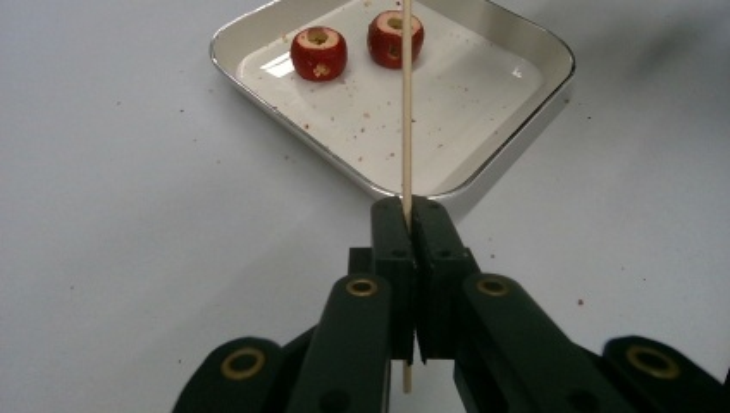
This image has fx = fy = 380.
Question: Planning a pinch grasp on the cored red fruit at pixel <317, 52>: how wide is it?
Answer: 2.9 cm

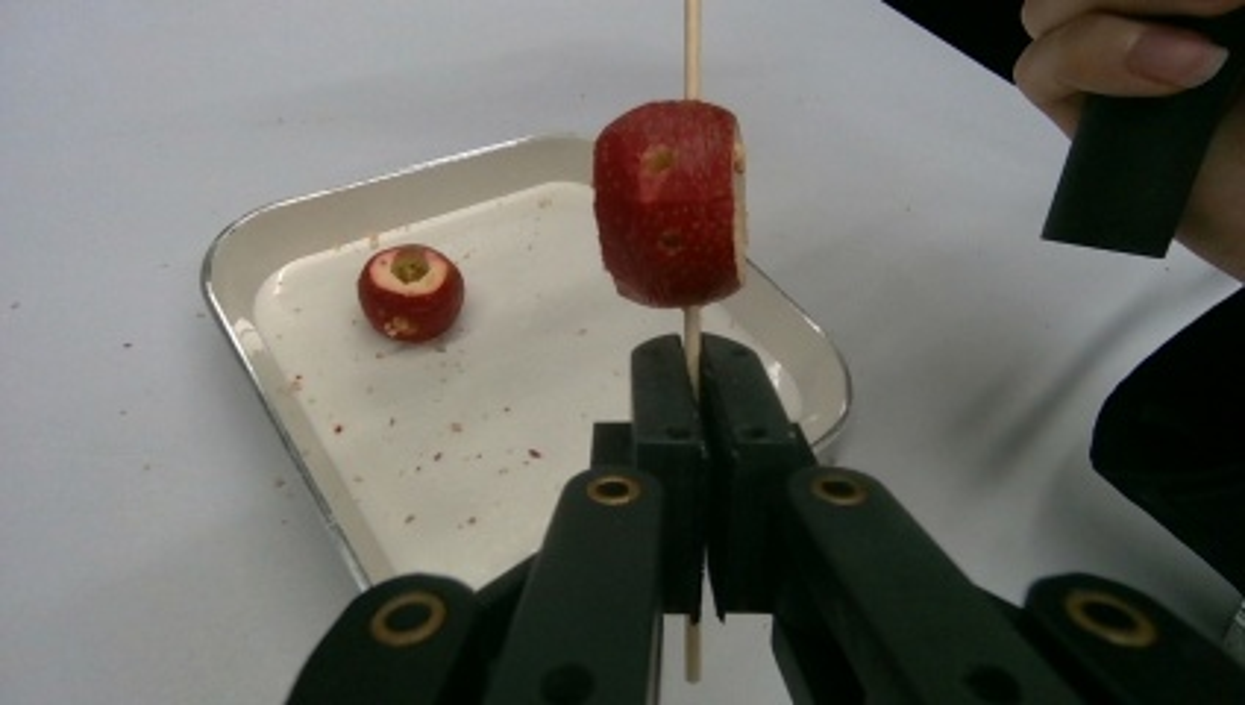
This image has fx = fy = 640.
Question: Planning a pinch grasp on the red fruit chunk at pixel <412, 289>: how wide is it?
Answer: 2.8 cm

